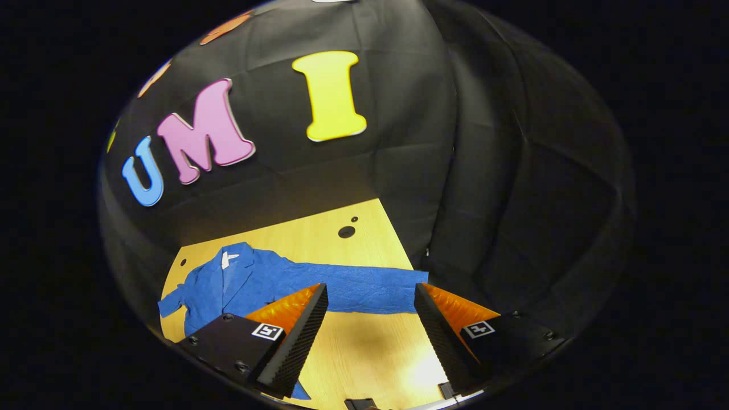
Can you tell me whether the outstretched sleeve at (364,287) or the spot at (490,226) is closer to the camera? The outstretched sleeve at (364,287)
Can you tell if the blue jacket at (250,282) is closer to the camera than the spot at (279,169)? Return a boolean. True
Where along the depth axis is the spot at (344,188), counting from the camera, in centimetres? 63.2 cm
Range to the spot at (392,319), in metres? 0.301 m
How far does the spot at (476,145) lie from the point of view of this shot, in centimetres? 47.6 cm
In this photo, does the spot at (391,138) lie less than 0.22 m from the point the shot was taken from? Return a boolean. False
